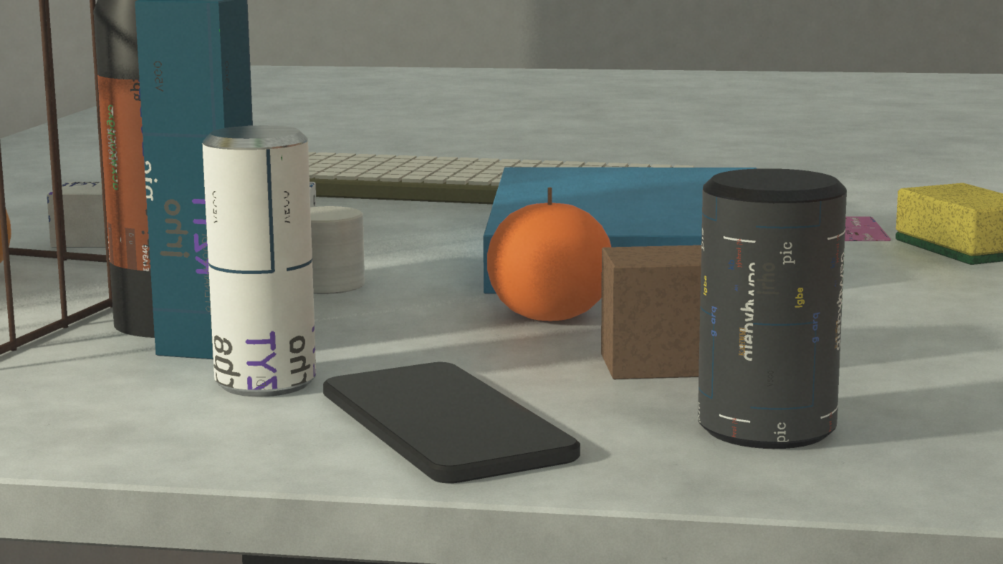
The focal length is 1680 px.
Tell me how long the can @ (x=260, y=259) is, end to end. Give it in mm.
138
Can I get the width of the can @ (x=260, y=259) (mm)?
52
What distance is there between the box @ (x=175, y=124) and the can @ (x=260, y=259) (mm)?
109
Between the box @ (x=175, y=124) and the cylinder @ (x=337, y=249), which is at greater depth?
cylinder
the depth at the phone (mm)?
796
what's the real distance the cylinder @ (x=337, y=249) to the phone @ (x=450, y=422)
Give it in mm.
297
